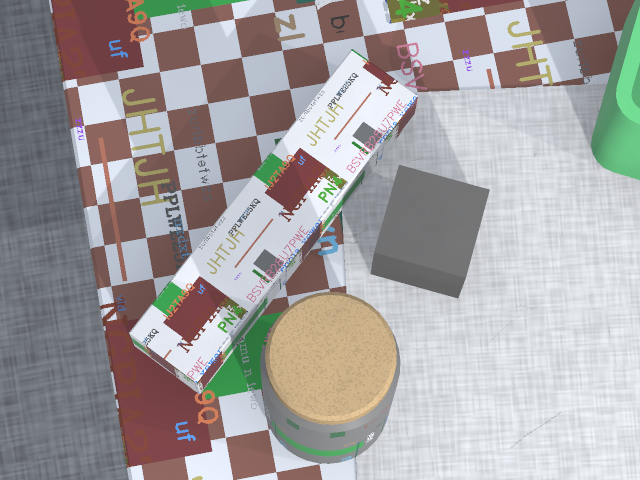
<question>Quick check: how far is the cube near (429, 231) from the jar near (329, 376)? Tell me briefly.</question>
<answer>approx 0.135 m</answer>
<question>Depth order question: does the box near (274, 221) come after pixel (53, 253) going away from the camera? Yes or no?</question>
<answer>no</answer>
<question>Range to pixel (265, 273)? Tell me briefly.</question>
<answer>About 1.009 m from the camera.</answer>
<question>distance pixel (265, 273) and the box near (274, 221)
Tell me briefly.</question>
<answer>Looks like 0.028 m.</answer>
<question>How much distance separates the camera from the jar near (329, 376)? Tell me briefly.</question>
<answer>That's 0.898 m.</answer>
